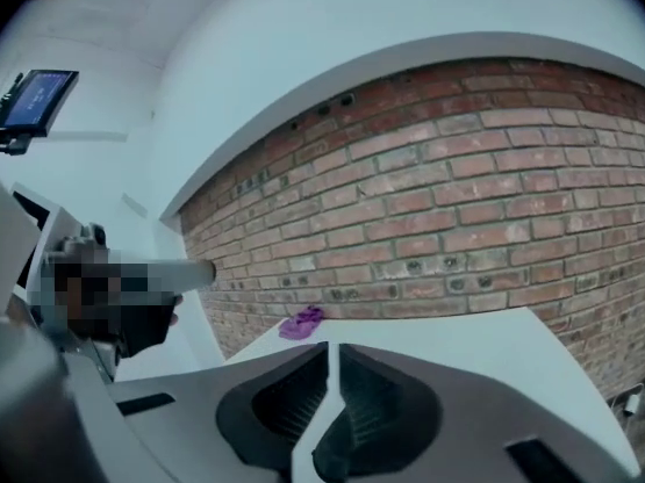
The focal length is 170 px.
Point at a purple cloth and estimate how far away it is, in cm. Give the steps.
Location: (300, 325)
Opposite edges: (282, 337), (324, 312)
Size in the image = √((324 - 282)² + (337 - 312)²) = 49 px
Real size ≈ 15.9 cm
Distance = focal length · real size / size in the image = 170 · 15.9 / 49 = 55.2 cm
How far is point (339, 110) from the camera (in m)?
0.43
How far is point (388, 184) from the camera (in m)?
0.42
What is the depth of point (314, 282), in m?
0.58
